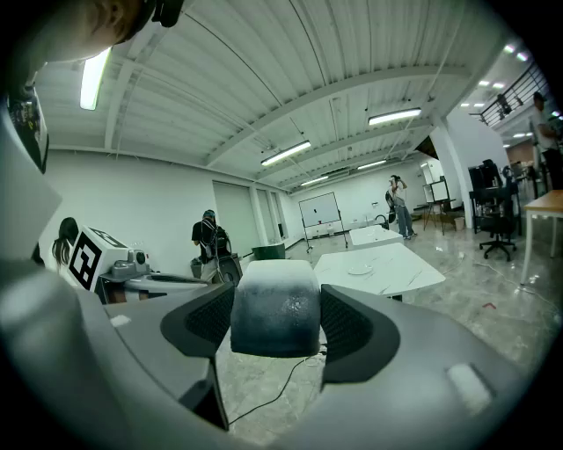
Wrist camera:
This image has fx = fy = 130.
<question>If I'm looking through this camera, how far away is the spot at pixel <278, 215>, in feet? Number only.</question>
<answer>17.5</answer>
<question>the point seen at <358, 269> or the spot at pixel <331, 140> nearer to camera</question>
<answer>point seen at <358, 269></answer>
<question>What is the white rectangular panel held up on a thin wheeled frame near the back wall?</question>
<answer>a whiteboard</answer>
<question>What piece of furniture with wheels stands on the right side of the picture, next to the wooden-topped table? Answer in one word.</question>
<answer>chair</answer>
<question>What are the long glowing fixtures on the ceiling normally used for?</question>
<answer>lighting the room</answer>
